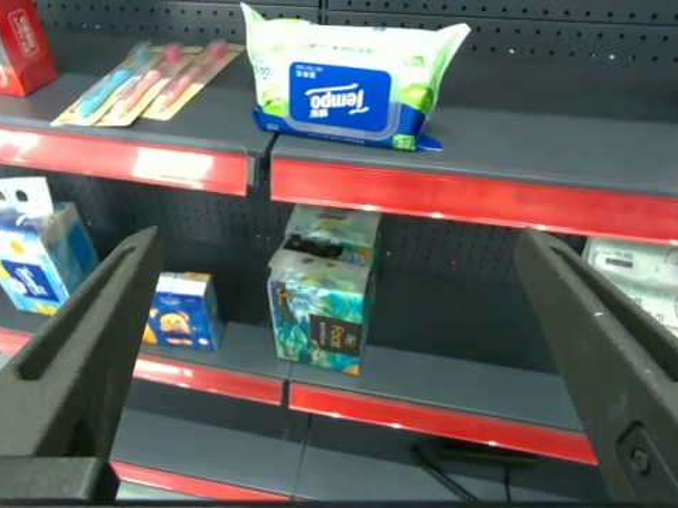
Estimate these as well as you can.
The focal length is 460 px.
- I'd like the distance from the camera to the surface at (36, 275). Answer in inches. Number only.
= 27.5
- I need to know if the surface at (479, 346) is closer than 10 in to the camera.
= no
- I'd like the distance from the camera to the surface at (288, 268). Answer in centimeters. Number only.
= 60.8
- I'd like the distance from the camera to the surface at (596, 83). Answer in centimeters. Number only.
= 58.9
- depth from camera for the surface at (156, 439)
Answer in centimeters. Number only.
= 99.1
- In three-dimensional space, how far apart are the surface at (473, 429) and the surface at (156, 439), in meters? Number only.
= 0.680
